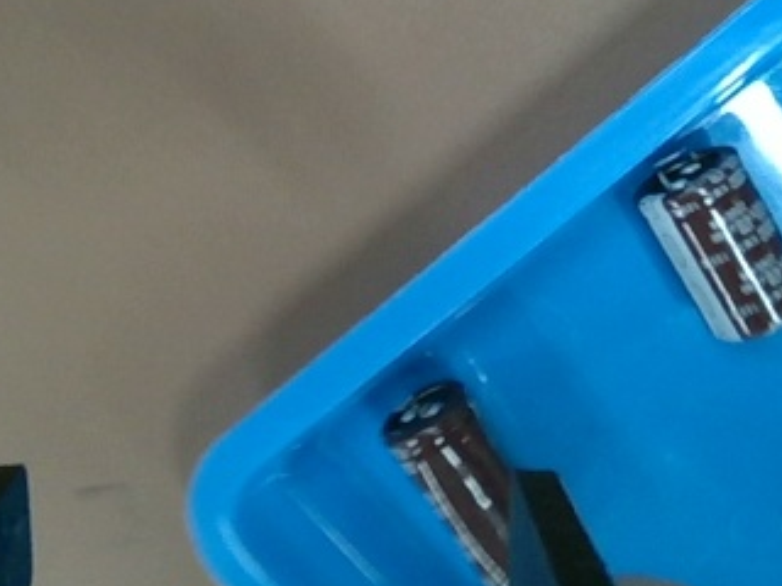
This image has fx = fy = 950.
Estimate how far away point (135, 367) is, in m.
0.317
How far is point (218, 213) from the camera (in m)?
0.300
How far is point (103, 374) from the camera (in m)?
0.319
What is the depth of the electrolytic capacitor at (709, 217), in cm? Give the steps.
True size ≈ 5.2 cm
Edge pixels: (674, 157), (774, 328)
Apparent size = √((774 - 674)² + (328 - 157)²) = 198 px
Distance = focal length · true size / apparent size = 950 · 5.2 / 198 = 24.9 cm
